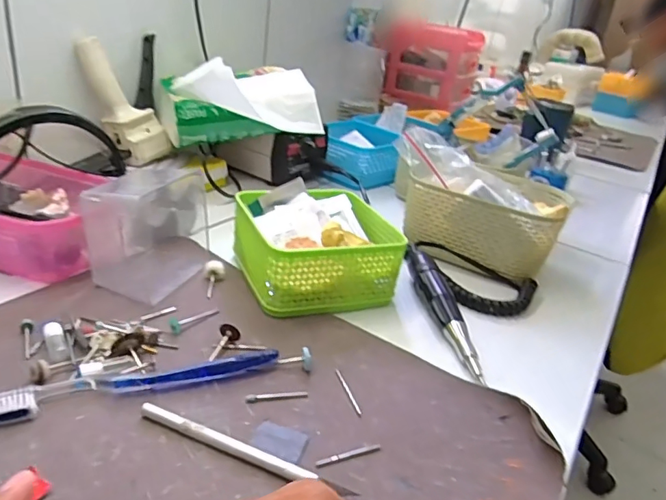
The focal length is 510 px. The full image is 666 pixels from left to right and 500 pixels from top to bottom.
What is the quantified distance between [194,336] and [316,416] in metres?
0.118

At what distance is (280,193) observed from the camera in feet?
1.667

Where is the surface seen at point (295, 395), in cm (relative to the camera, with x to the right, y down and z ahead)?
(-2.6, 9.9, 34.5)

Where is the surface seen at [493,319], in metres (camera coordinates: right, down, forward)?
(0.149, 0.064, 0.478)

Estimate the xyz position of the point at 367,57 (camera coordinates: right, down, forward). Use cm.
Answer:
(6.4, -36.6, 96.6)

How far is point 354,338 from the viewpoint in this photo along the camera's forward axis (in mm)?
416

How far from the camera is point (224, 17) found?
2.547 feet

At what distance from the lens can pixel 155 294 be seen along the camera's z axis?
0.422m

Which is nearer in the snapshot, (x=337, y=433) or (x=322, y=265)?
(x=337, y=433)

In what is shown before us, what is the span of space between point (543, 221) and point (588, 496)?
106.6cm

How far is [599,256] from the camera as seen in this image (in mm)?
628

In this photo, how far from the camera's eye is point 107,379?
32.1 centimetres

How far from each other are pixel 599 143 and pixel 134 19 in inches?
42.44

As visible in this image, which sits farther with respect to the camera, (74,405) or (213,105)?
(213,105)

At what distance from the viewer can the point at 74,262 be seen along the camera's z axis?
43.0 centimetres

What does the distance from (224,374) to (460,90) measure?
967 millimetres

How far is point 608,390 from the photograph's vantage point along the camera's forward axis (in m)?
1.543

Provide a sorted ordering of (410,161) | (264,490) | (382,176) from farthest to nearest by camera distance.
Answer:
1. (382,176)
2. (410,161)
3. (264,490)

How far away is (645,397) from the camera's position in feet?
4.940

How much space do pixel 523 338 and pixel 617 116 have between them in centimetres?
157.3

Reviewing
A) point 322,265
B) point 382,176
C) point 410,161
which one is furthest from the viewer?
point 382,176

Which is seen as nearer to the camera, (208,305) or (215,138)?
(208,305)

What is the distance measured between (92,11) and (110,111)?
0.178 meters
